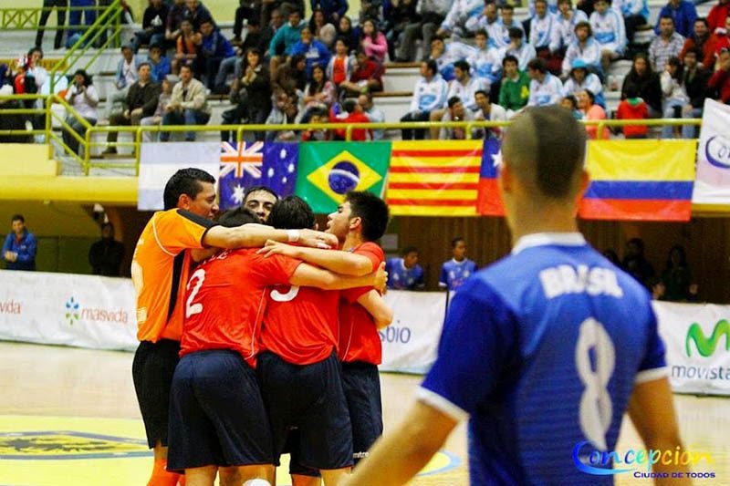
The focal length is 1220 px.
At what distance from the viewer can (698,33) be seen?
723 inches

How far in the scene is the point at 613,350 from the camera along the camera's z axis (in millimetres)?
2701

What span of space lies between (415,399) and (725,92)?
1541cm

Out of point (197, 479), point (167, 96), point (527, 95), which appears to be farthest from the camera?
point (167, 96)

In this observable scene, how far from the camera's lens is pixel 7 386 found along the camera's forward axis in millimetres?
14680

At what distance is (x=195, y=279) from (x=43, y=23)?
2237 centimetres

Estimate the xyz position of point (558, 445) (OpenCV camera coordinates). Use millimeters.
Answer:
(420, 438, 2641)

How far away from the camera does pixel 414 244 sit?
2139cm

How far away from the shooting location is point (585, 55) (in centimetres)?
1878

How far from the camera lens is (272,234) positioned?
18.8ft

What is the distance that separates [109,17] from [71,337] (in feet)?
30.4

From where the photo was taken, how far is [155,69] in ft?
76.1

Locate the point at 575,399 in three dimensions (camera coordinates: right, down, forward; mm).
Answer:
(457, 341, 2654)

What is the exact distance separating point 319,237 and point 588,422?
10.8ft

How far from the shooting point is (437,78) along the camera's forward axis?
19375 mm

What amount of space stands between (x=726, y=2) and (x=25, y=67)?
13.2 meters

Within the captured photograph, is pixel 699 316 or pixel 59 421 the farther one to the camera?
pixel 699 316

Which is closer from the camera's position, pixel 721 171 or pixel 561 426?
pixel 561 426

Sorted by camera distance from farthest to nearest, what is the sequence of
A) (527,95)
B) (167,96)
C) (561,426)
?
(167,96)
(527,95)
(561,426)

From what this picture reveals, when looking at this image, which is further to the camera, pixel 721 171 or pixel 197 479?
pixel 721 171

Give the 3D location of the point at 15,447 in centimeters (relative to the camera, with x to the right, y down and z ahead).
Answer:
(-287, 168, 1002)

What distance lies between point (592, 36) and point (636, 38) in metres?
1.38

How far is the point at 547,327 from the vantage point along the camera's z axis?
8.55ft
